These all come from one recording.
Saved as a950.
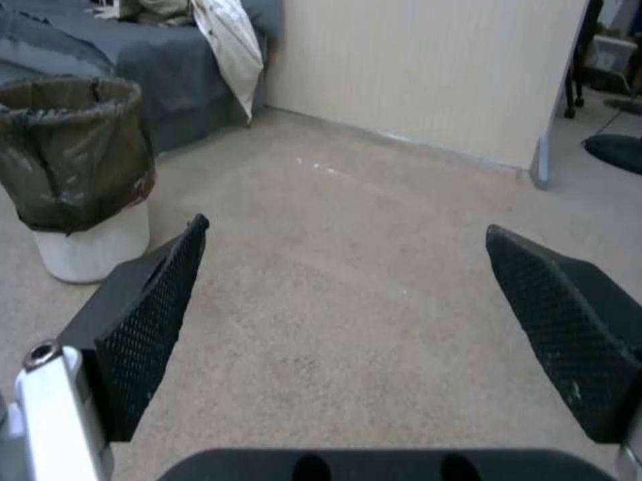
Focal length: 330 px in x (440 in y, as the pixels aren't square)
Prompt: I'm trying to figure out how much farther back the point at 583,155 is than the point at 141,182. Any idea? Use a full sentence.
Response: Seen from the camera, the point at 583,155 lies further off than the point at 141,182 by about 33.6 inches.

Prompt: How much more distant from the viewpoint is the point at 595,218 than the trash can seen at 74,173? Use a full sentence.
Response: The depth gap between the trash can seen at 74,173 and the farther point at 595,218 is 17.9 inches.

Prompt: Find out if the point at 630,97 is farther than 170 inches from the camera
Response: no

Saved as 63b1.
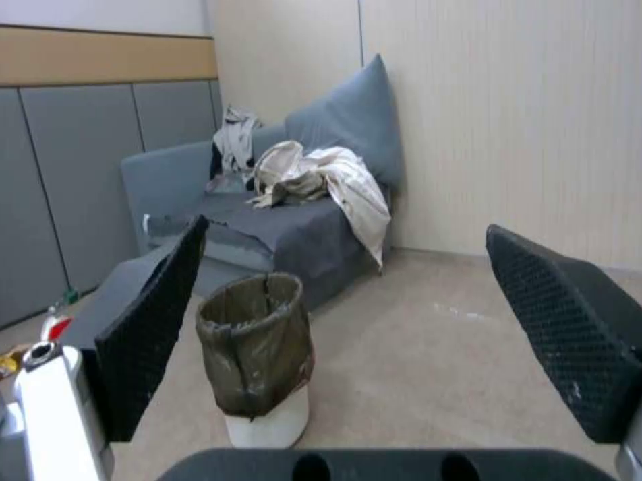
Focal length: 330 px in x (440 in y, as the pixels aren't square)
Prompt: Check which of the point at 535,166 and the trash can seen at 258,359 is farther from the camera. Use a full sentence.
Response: Comparing how far the point at 535,166 and the trash can seen at 258,359 are from the camera, the farther is the point at 535,166.

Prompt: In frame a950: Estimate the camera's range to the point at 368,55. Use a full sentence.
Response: From the lens, the point at 368,55 is about 53.1 inches away.

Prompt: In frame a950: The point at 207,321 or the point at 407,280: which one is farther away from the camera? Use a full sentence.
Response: Of the two, the point at 207,321 and the point at 407,280, the farther is the point at 407,280.

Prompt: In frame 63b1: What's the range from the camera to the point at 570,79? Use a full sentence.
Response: Relative to the camera, the point at 570,79 sits at a depth of 43.5 inches.

